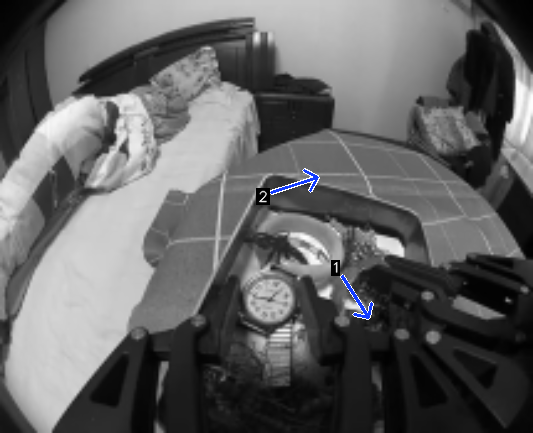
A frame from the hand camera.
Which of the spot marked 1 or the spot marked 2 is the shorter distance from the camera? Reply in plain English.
The nearer one is the spot marked 1.
